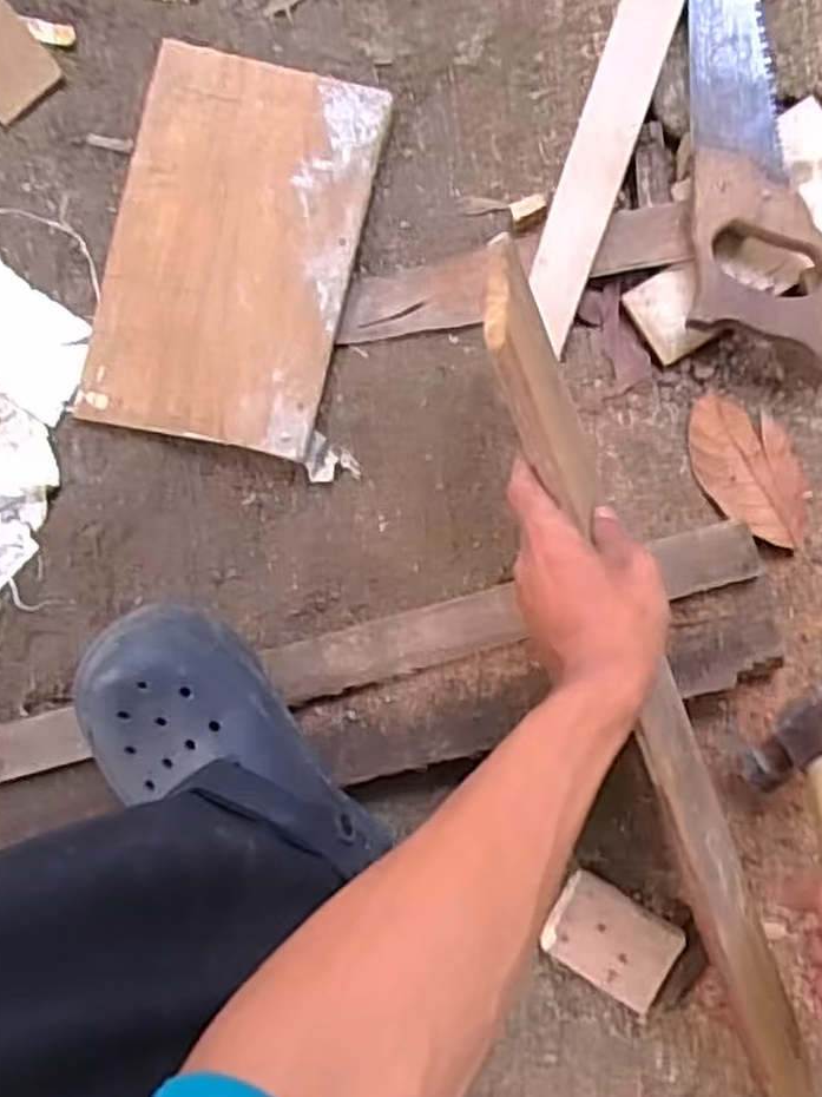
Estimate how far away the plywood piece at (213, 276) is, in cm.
62.3
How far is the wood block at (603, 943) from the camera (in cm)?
57.9
